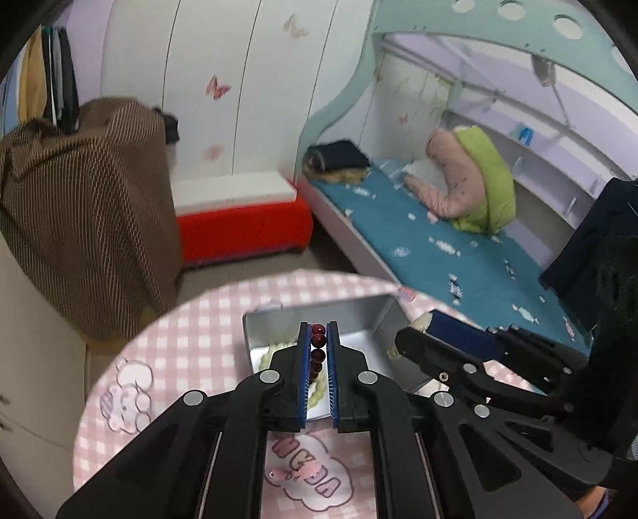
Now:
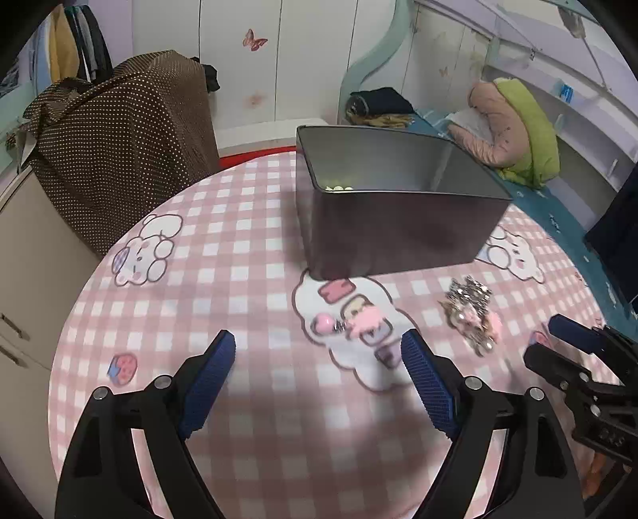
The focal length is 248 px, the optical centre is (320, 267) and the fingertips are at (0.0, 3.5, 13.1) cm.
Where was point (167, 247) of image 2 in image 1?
[145, 401]
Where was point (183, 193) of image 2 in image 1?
[147, 334]
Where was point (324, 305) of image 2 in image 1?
[277, 459]
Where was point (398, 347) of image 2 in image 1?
[332, 483]
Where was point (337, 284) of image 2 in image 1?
[286, 442]
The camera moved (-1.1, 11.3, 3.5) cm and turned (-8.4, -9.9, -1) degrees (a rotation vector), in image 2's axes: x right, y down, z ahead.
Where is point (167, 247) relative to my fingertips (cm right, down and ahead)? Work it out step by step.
Same point in image 1: (145, 401)
Lens distortion: too large to triangulate
Depth by eye ≈ 17.3 cm
Right of the camera ≈ -12.4 cm
Down from the camera ≈ -1.6 cm
Offset = (right, down, depth) − fingertips = (-12.4, -1.6, 17.3) − (0.0, 3.5, 13.1) = (-12.4, -5.1, 4.2) cm
Between the fingers? no
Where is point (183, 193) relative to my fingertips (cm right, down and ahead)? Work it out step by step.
Same point in image 1: (147, 334)
Lens distortion: too large to triangulate
Depth by eye ≈ 21.8 cm
Right of the camera ≈ -14.1 cm
Down from the camera ≈ -7.5 cm
Offset = (right, down, depth) − fingertips = (-14.1, -7.5, 21.8) − (0.0, 3.5, 13.1) = (-14.1, -11.0, 8.7) cm
Between the fingers? no
